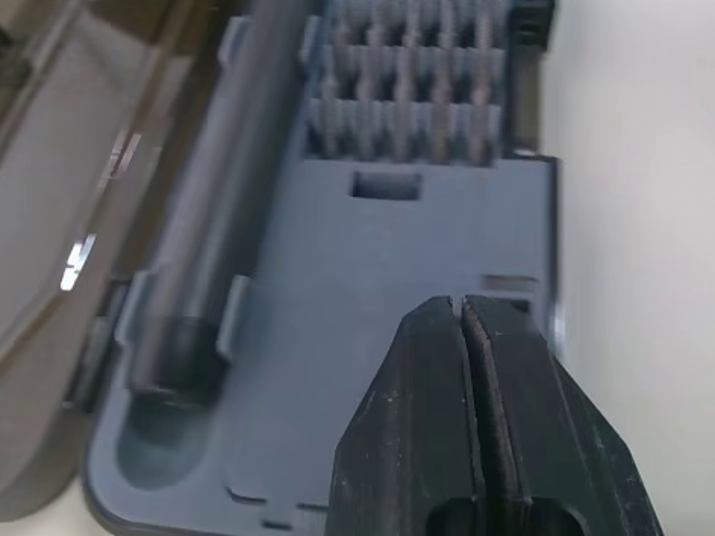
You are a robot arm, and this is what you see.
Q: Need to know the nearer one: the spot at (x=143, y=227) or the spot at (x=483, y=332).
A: spot at (x=483, y=332)
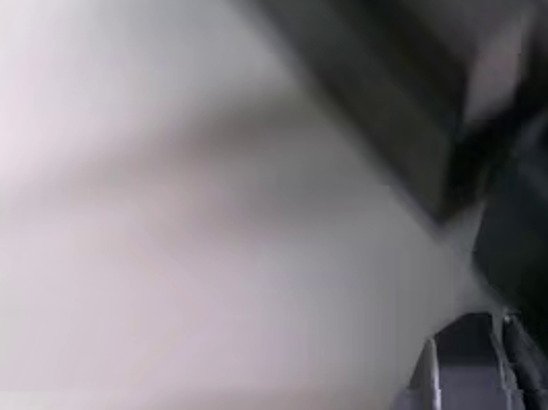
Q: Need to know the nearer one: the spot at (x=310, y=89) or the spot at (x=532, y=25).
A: spot at (x=532, y=25)
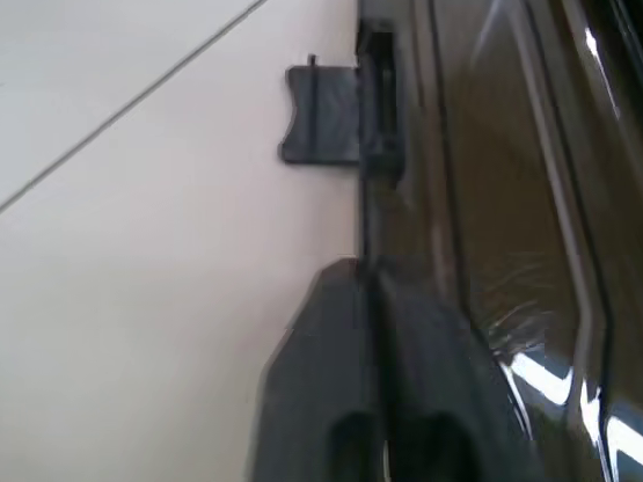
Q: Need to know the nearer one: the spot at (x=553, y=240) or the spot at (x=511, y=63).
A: spot at (x=553, y=240)
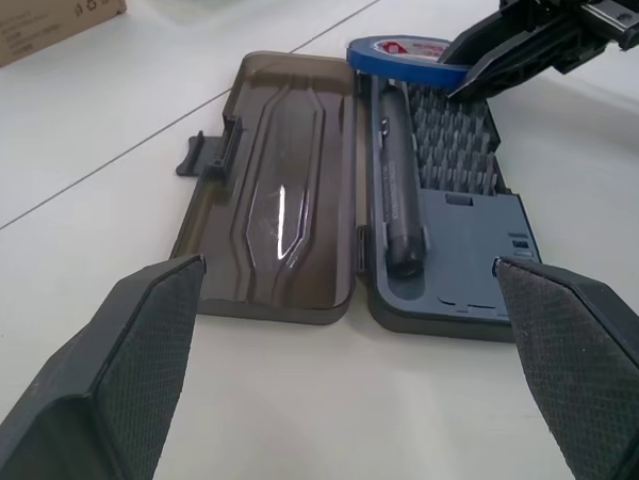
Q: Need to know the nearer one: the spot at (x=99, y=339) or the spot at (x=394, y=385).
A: spot at (x=99, y=339)
